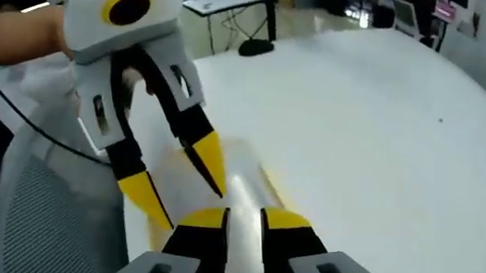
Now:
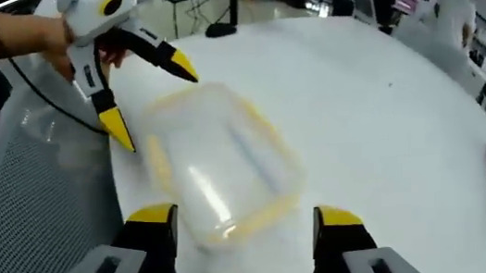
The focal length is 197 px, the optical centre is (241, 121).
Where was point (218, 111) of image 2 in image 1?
[244, 158]
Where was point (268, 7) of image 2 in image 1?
[310, 15]
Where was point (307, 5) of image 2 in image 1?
[347, 12]
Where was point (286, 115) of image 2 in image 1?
[323, 167]
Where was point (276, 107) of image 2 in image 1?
[312, 156]
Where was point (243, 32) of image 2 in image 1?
[280, 49]
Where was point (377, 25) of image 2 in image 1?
[419, 36]
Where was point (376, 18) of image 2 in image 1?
[418, 28]
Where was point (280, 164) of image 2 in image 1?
hidden
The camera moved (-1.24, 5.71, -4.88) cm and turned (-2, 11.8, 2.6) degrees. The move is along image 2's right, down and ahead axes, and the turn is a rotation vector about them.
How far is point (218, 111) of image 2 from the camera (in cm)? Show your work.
In image 1: (244, 158)
Lens distortion: small
With the camera's turn undone = (244, 158) rotated by (2, -11.8, -2.6) degrees = (205, 152)
Disparity in y = 152 - 111 = 41 px
Pixels from centre = 152 - 121 = 31 px
Depth = (focal length * move down - pixels from centre * move ahead) / disparity = (197 * 5.71 - 31 * (-4.88)) / 41 = (1124.87 - (-151.28)) / 41 = 1276.15 / 41 = 31.1 cm
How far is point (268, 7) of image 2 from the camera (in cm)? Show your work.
In image 1: (310, 15)
Lens distortion: too large to triangulate
Estimated depth ≈ 383.6 cm
